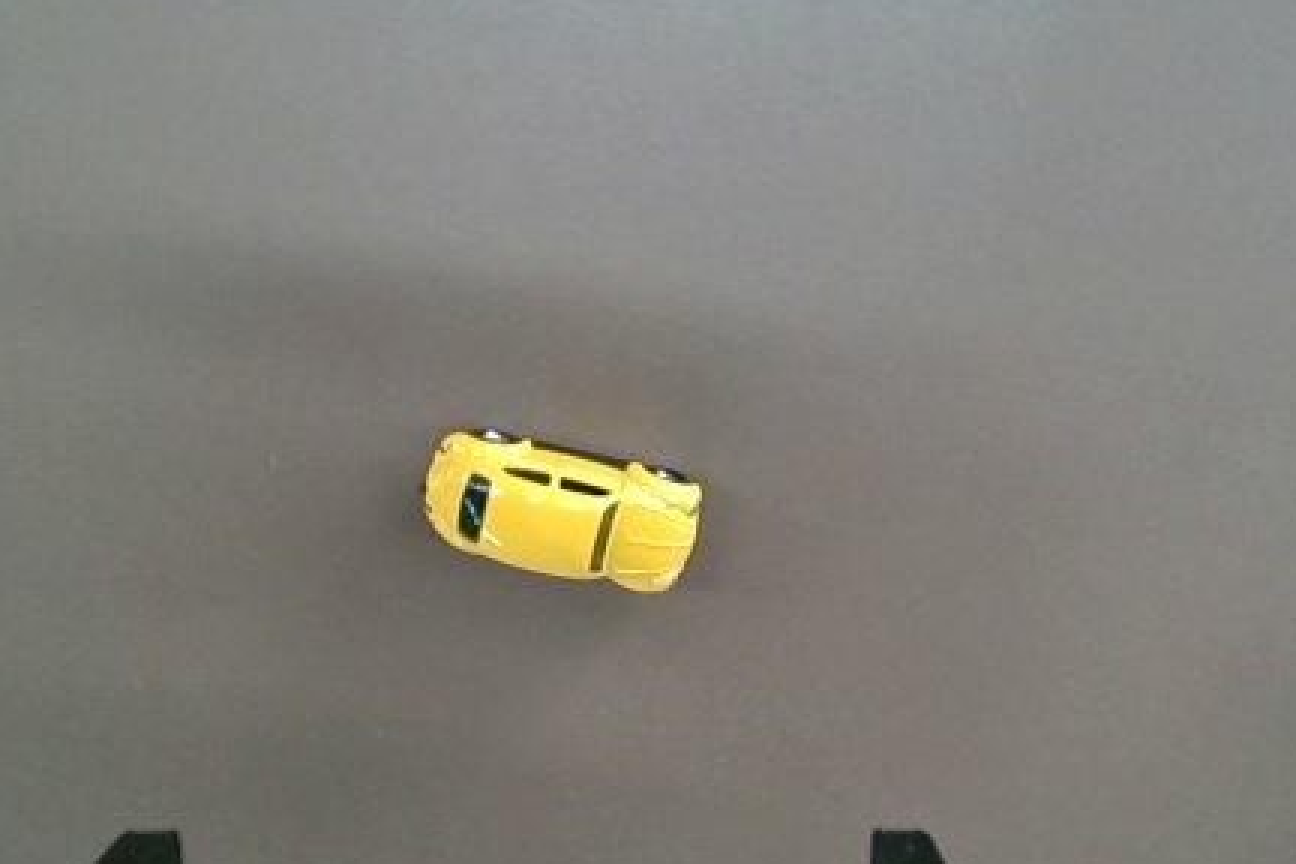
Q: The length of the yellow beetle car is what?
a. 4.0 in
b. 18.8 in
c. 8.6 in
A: a
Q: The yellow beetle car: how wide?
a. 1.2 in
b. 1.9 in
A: b
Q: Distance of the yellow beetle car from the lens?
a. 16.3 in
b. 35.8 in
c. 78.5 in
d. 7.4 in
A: a
